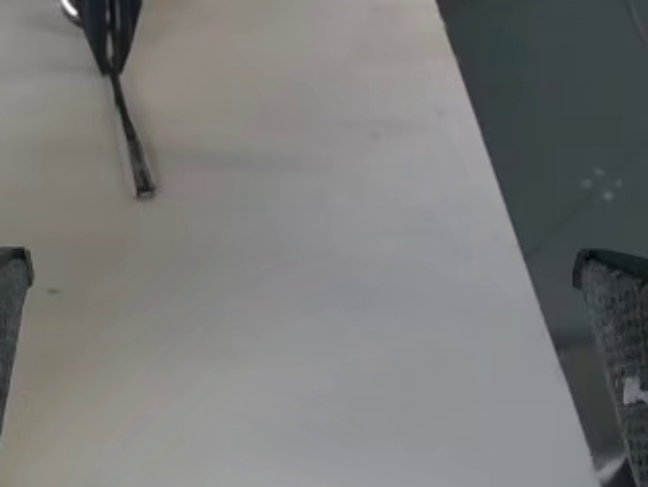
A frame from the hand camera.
lens-to-spot at (257,204) distance:
36 cm
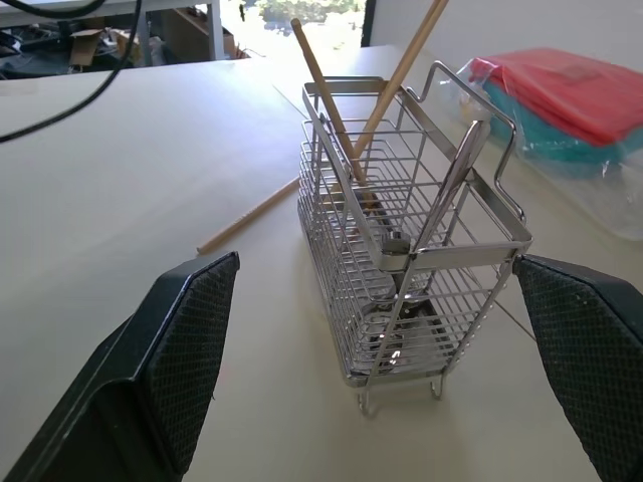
lens-to-spot at (357,393) distance:
28 cm
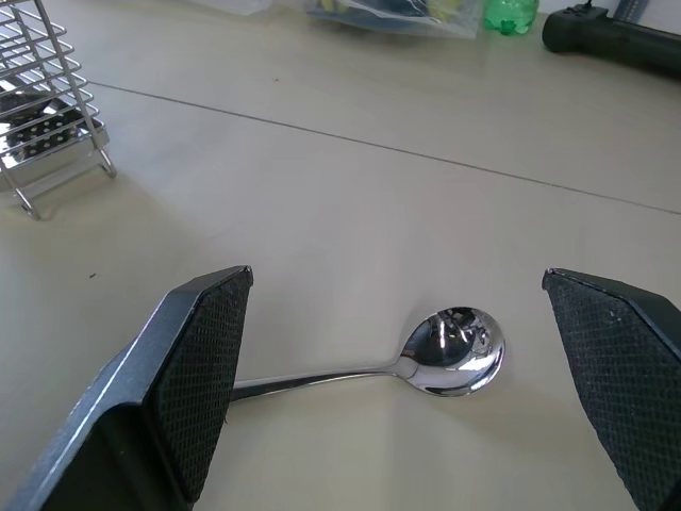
lens-to-spot at (445,379) distance:
18 cm
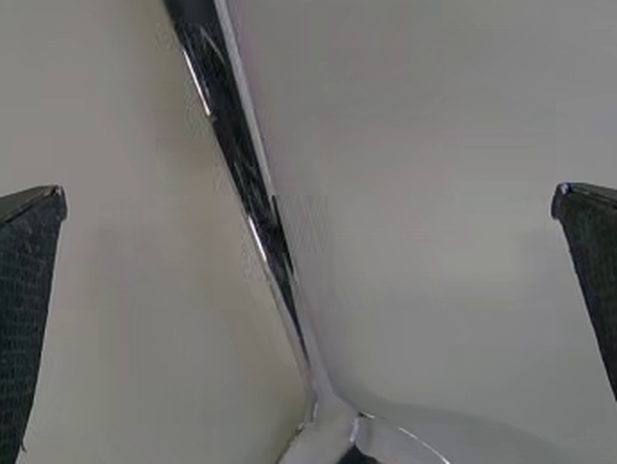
lens-to-spot at (363,269) distance:
12 cm
